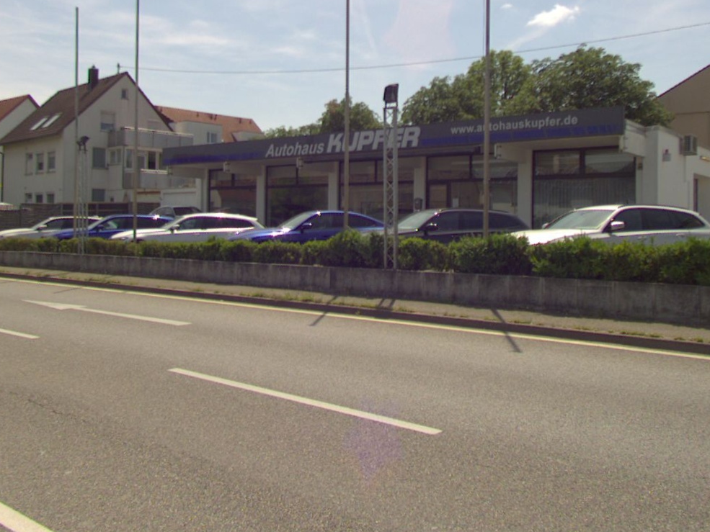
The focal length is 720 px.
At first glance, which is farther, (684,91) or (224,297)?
(684,91)

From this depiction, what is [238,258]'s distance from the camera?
14.8 meters

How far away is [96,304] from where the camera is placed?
12486mm

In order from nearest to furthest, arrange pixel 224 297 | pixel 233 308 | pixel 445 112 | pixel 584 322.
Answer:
pixel 584 322
pixel 233 308
pixel 224 297
pixel 445 112

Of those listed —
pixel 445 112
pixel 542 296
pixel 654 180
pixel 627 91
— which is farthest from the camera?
pixel 445 112

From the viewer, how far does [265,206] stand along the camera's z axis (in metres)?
30.8

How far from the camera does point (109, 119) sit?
49.5m

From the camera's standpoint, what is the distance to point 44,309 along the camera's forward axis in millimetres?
11938

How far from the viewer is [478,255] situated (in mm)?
10978

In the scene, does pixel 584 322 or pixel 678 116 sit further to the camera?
pixel 678 116

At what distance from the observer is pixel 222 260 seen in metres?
15.1

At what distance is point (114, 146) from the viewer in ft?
158

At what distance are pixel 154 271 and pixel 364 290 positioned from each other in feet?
20.0

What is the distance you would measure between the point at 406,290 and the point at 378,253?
862mm

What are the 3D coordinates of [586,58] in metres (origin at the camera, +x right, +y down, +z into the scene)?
(14.24, -12.48, 44.47)

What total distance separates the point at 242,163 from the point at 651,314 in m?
21.3

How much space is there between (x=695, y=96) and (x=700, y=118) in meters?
1.58

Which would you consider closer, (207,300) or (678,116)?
(207,300)

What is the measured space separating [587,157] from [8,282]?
677 inches

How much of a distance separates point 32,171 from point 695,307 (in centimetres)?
4981

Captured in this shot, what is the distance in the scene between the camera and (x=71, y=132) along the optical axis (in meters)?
47.2

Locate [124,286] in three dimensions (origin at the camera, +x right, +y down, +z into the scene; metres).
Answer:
(-4.78, 0.42, 14.73)

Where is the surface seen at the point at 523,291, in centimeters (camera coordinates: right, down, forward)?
(238, 34, 1046)
